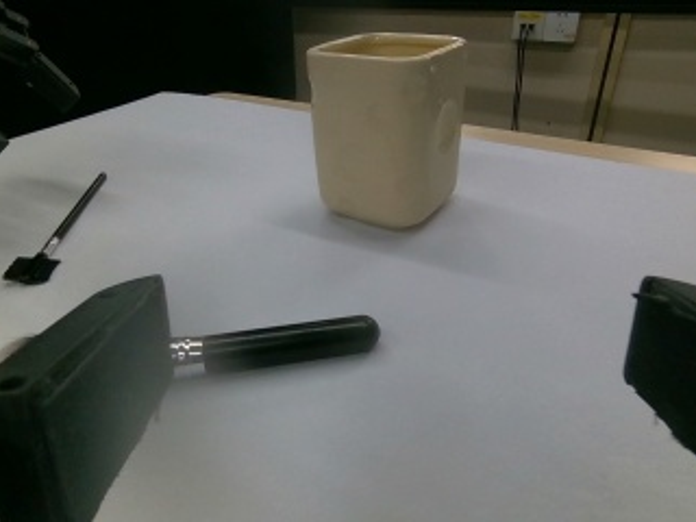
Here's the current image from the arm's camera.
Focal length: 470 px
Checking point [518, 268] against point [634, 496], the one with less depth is point [634, 496].
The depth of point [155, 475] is 17.4 centimetres.
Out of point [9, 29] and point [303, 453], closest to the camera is point [303, 453].
